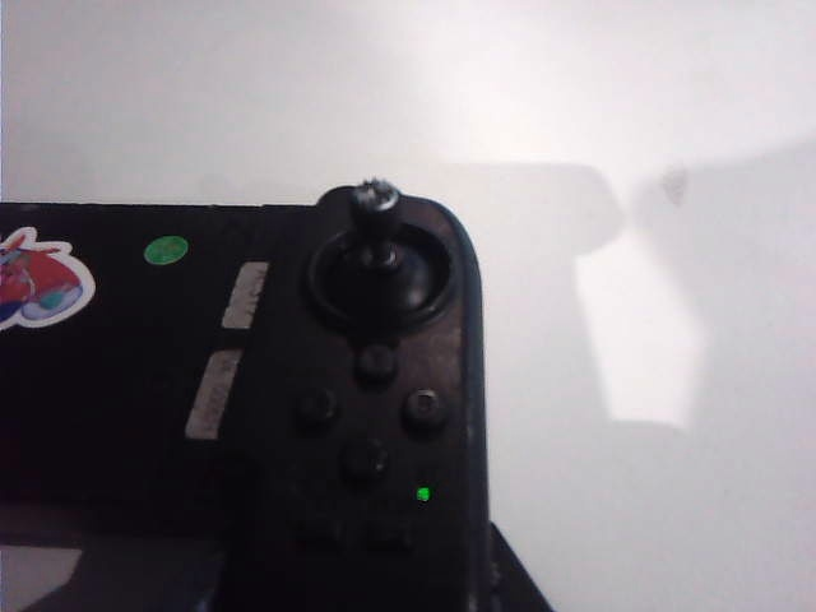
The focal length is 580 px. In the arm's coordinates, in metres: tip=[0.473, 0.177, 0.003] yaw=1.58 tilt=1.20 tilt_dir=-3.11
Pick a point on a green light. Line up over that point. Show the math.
Green light: pixel (421, 494)
Spot straight below the gripper: (361, 529)
Gap right in the picture ≈ 0.010 m
Gap up in the picture ≈ 0.002 m
Picture right, in the arm's axes = (cos(yaw), sin(yaw)) = (cos(1.58), sin(1.58)) = (-0.009, 1.000)
Picture up, in the arm's axes = (-sin(yaw), cos(yaw)) = (-1.000, -0.009)
Move = gap right * picture right + gap up * picture up = 0.010 * (-0.009, 1.000) + 0.002 * (-1.000, -0.009) = (-0.002, 0.010) m
New position = tip + move = (0.473, 0.177) + (-0.002, 0.010) = (0.471, 0.187) m
Distance to move = sqrt((-0.002)^2 + 0.010^2) = 0.010 m
Lined up to begin with (within 0.02 m)? 0.010 < 0.02, so yes
